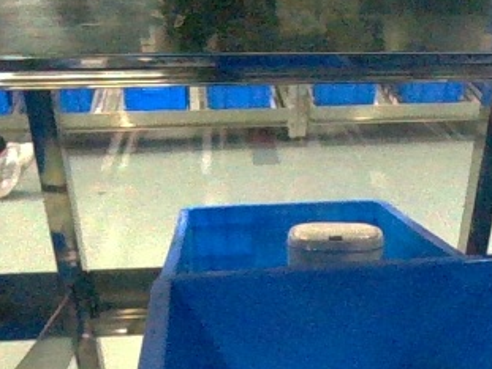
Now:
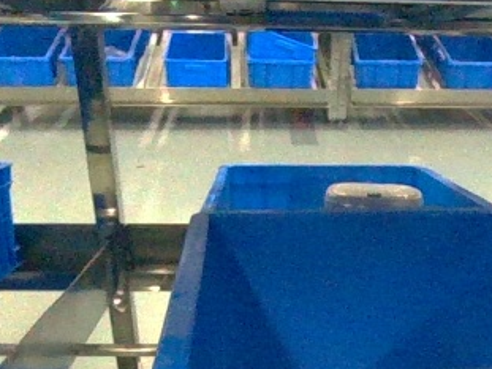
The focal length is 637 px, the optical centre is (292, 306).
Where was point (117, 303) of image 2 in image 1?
[84, 350]
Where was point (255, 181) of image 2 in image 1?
[217, 222]
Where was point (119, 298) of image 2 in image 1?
[85, 345]
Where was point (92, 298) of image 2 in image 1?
[58, 348]
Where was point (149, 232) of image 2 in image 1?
[113, 276]
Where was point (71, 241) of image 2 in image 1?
[33, 290]
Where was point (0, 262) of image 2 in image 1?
out of view
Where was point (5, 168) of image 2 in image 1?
out of view
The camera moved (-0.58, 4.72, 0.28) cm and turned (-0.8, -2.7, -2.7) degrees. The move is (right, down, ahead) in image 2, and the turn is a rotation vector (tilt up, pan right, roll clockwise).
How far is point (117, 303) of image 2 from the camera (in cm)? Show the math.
Match in image 1: (84, 350)
Lens distortion: small
Corrected for the turn = (84, 350) rotated by (0.8, 2.7, 2.7) degrees = (115, 332)
Disparity in y = 332 - 303 = 29 px
Pixels from centre = 332 - 306 = 26 px
Depth = (focal length × move down - pixels from centre × move ahead) / disparity = (637 × 4.72 - 26 × 0.28) / 29 = (3006.64 - 7.28) / 29 = 2999.36 / 29 = 103.4 cm
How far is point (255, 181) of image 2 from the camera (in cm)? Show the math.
Match in image 1: (217, 222)
Lens distortion: small
Corrected for the turn = (217, 222) rotated by (0.8, 2.7, 2.7) degrees = (251, 211)
Disparity in y = 211 - 181 = 30 px
Pixels from centre = 211 - 306 = -95 px
Depth = (focal length × move down - pixels from centre × move ahead) / disparity = (637 × 4.72 - (-95) × 0.28) / 30 = (3006.64 - (-26.6)) / 30 = 3033.24 / 30 = 101.1 cm
